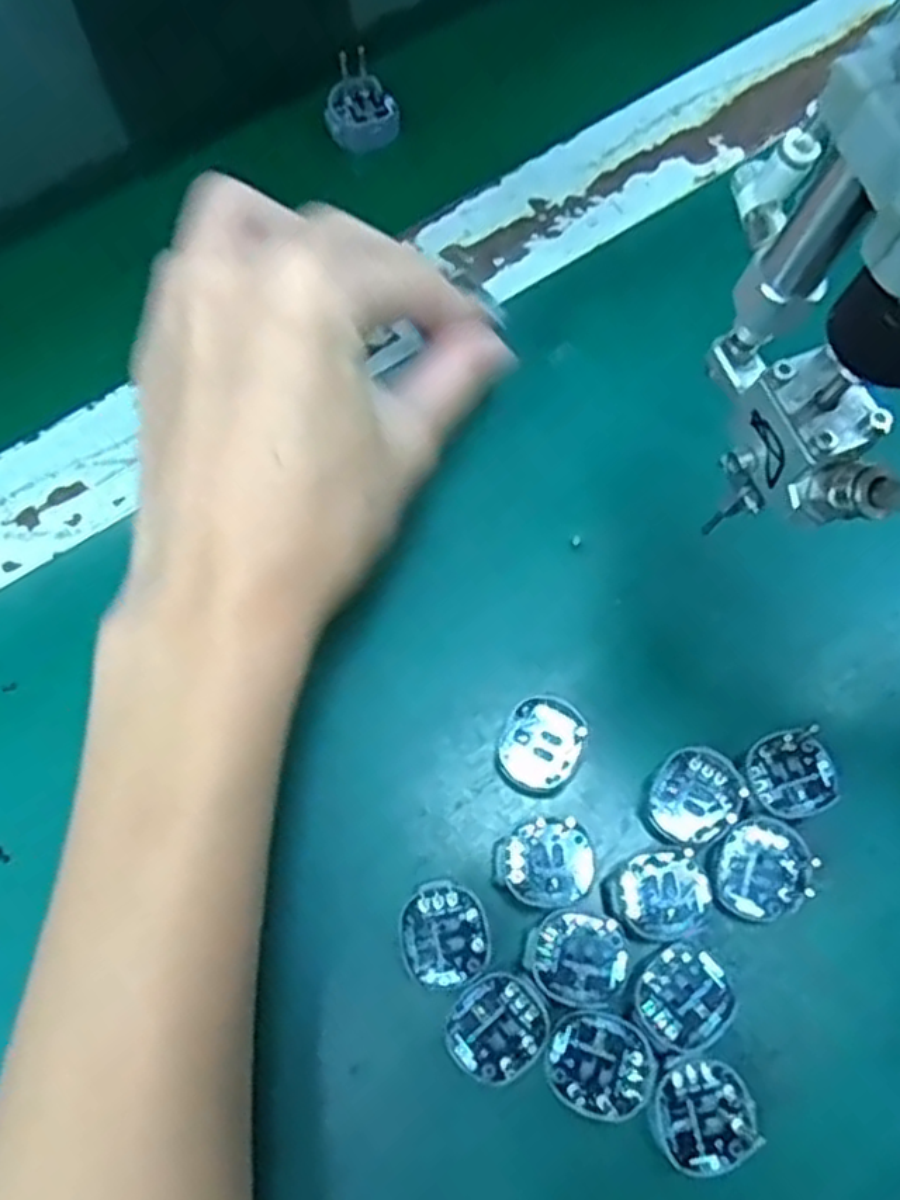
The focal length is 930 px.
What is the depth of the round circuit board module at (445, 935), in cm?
25.7
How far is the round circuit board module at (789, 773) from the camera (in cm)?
27.2
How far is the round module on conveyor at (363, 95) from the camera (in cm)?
37.5
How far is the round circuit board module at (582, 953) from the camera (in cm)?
25.4
